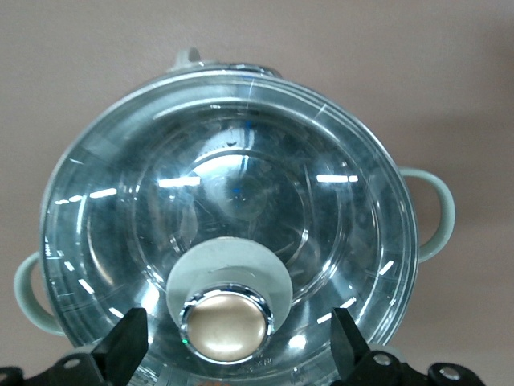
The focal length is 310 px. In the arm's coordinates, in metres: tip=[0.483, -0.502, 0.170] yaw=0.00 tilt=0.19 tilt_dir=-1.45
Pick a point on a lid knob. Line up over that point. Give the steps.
Lid knob: at (225, 323)
Where the gripper would land: (239, 314)
Offset right in the image ≈ -0.006 m
Offset up in the image ≈ 0.008 m, ignoring height (the point only appears below the landing spot because of the viewpoint)
Image right, in the arm's axes = (cos(yaw), sin(yaw)) = (cos(0.00), sin(0.00)) = (1.000, 0.000)
Image up, in the arm's axes = (-sin(yaw), cos(yaw)) = (0.000, 1.000)
Move = offset right × image right + offset up × image up = -0.006 × (1.000, 0.000) + 0.008 × (0.000, 1.000) = (-0.006, 0.008) m
Target = tip + move = (0.483, -0.502) + (-0.006, 0.008) = (0.477, -0.494) m
Distance to move = √((-0.006)² + 0.008²) = 0.010 m
Lined up already (within 0.02 m)? 0.010 < 0.02, so yes
